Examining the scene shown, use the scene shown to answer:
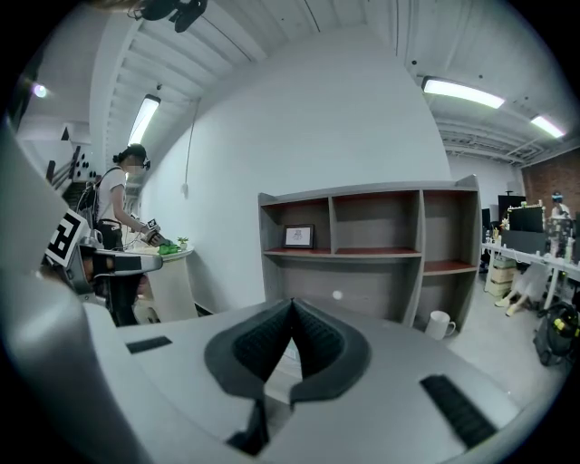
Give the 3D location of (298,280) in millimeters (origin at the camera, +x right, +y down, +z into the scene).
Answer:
(37, 257, 687)

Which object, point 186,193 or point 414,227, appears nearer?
point 414,227

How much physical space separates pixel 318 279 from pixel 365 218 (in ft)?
1.173

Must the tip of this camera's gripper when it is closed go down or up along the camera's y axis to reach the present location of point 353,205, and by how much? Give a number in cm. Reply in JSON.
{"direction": "up", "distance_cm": 16.5}

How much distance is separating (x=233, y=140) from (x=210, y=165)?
306 mm

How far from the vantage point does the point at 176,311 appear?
735 mm

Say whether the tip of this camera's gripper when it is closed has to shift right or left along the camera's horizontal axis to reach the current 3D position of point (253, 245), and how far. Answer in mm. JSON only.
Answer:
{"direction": "left", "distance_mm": 229}

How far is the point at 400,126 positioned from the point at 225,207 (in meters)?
1.141

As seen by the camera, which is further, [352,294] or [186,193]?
[186,193]

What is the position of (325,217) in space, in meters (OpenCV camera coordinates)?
(0.158, -0.060, 0.616)

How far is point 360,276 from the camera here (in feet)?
1.832

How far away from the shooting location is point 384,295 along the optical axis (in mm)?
512

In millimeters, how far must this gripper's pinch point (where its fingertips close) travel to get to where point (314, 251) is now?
466

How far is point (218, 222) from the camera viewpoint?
3.155 ft

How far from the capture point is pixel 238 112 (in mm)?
853

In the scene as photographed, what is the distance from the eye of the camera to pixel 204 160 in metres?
1.046

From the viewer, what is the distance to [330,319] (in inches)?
2.91

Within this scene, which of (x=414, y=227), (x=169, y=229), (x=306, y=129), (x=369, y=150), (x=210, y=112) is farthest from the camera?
(x=169, y=229)

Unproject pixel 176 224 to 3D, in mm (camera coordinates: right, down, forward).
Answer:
(-1351, -79, 1328)

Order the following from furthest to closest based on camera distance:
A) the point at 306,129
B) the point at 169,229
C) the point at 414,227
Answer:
the point at 169,229, the point at 306,129, the point at 414,227

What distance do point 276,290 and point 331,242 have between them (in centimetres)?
41.7

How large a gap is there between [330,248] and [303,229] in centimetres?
15.6

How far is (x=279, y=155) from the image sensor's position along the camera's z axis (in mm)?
715

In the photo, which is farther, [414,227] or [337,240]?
[337,240]

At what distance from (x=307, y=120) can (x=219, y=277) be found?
48.96 inches

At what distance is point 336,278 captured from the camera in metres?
0.604

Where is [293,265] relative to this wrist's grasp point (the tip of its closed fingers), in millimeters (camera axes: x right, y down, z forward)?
(16, 128, 587)
